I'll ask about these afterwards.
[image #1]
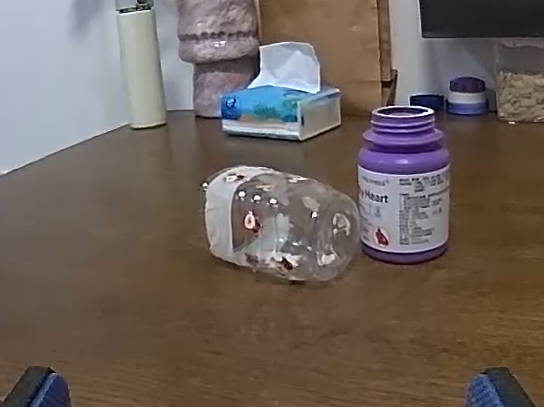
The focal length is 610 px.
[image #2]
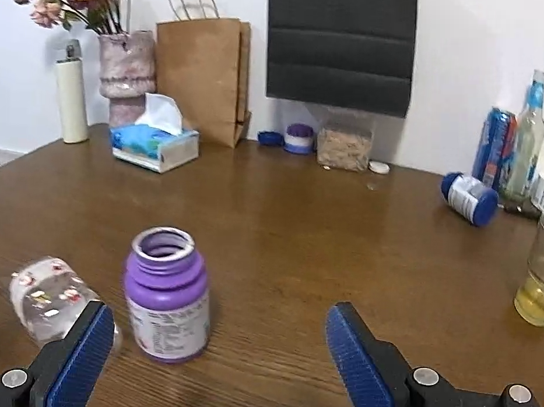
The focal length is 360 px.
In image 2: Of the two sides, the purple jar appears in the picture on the left.
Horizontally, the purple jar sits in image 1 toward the right.
